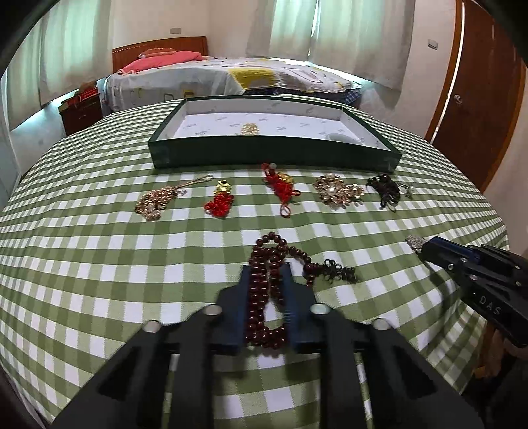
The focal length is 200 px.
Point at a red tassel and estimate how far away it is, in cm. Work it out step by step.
Position in the image: (218, 207)
Endpoints: (211, 215), (228, 192)
Apparent size = √((228 - 211)² + (215 - 192)²) = 29 px
Physical size ≈ 2.5 cm
Depth = focal length · physical size / apparent size = 200 · 2.5 / 29 = 17.2 cm
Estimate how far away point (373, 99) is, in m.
1.382
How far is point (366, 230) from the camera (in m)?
0.172
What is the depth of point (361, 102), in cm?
146.7
